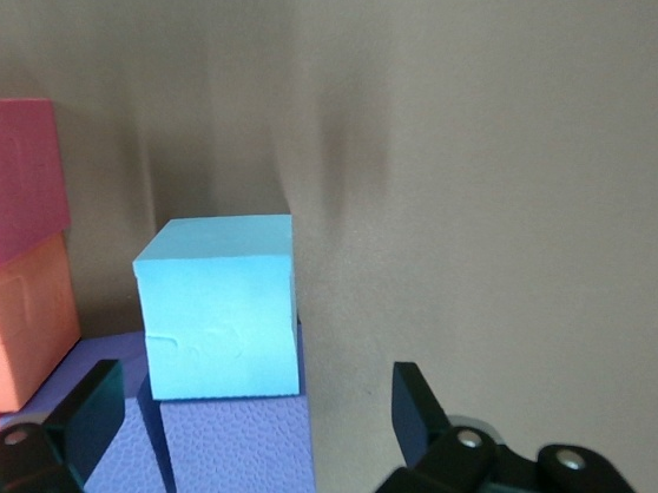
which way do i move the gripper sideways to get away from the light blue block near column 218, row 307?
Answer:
right
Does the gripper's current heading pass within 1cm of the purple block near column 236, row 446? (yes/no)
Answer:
No.
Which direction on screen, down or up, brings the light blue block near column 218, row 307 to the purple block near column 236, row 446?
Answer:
down
